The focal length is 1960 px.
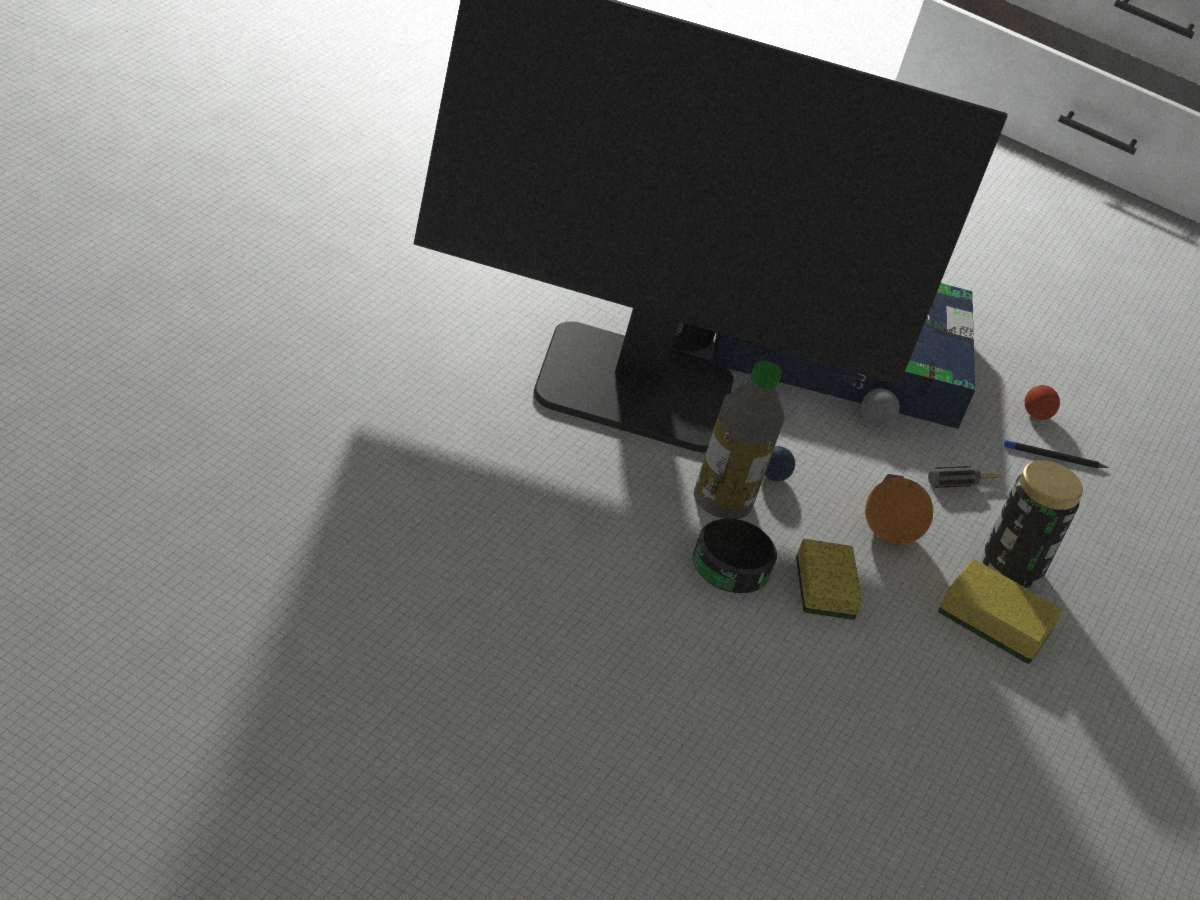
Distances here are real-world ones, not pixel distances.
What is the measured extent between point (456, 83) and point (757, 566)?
60.1cm

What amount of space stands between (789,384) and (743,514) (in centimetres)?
26.8

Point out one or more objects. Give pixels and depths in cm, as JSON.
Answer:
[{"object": "monitor", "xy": [695, 198], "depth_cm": 211.4}, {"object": "jar", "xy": [1033, 522], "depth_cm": 209.6}]

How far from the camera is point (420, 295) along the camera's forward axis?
2.332m

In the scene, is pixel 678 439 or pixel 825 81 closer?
pixel 825 81

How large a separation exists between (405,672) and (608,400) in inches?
19.70

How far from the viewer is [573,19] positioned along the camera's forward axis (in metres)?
2.013

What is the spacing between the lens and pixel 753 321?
2.195 meters

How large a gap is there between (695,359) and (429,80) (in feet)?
2.160

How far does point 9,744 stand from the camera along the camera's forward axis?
5.571ft

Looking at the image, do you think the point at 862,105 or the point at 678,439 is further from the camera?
the point at 678,439

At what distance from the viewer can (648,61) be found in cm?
202.6

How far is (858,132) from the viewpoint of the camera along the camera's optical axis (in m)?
2.032

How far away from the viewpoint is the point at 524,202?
215.5cm

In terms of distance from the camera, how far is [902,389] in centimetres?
233.9

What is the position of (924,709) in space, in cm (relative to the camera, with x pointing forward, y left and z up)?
(198.1, -32.7, -26.2)

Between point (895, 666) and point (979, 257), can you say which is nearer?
point (895, 666)

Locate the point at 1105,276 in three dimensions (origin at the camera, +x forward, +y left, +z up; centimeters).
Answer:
(271.8, -69.9, 24.0)
